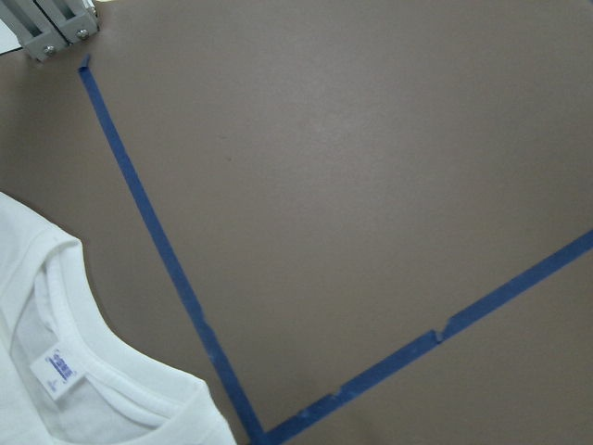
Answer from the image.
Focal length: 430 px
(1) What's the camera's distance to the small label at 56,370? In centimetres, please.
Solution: 28.3 centimetres.
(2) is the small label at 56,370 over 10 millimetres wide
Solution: Yes.
